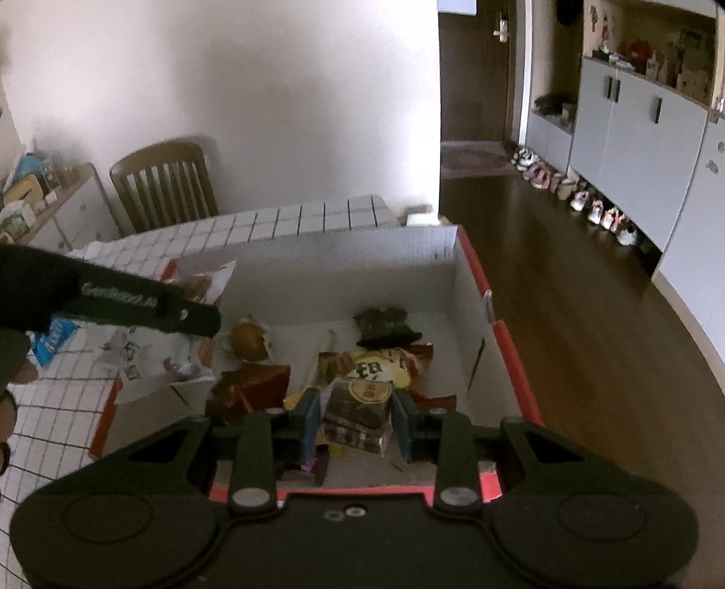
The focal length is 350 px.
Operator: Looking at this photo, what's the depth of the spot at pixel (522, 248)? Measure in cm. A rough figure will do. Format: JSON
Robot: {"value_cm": 171}
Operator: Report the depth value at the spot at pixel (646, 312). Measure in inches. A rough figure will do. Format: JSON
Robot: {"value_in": 51}
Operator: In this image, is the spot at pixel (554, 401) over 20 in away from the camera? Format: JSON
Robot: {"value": true}
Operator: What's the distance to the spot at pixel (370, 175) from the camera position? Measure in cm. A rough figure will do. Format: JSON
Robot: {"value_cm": 124}
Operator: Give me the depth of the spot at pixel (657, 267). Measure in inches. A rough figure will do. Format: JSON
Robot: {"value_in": 54}
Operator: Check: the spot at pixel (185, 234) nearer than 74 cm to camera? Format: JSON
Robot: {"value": true}
